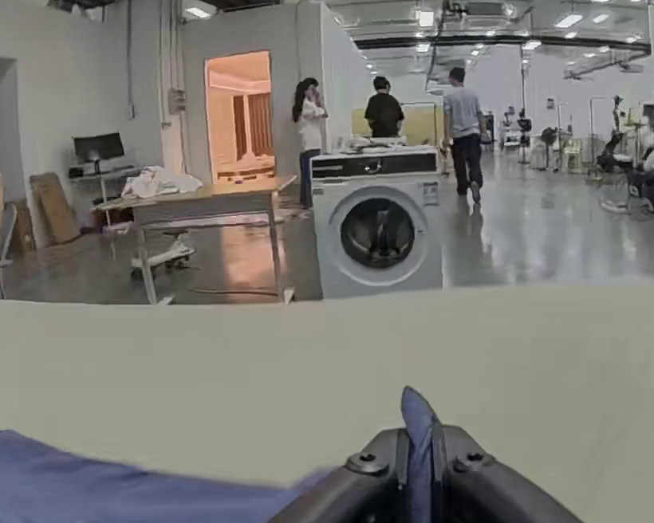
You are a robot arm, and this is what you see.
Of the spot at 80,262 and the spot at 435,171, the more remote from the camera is the spot at 80,262.
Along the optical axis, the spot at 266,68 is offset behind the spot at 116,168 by 97 cm.
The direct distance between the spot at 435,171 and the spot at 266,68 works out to 592 cm.
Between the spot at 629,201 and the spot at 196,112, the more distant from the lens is the spot at 196,112.
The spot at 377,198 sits 211 cm from the camera.
